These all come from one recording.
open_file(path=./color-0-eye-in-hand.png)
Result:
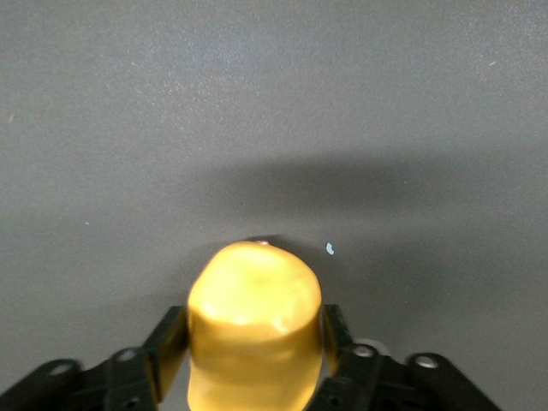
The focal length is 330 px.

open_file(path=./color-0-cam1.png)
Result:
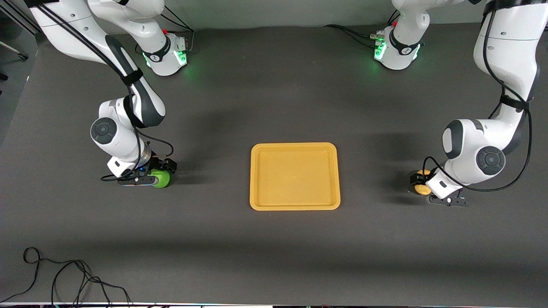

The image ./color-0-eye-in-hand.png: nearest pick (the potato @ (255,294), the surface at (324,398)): The surface at (324,398).
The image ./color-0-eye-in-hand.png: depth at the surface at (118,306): 18.0 centimetres.
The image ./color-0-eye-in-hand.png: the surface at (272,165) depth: 16.4 centimetres.
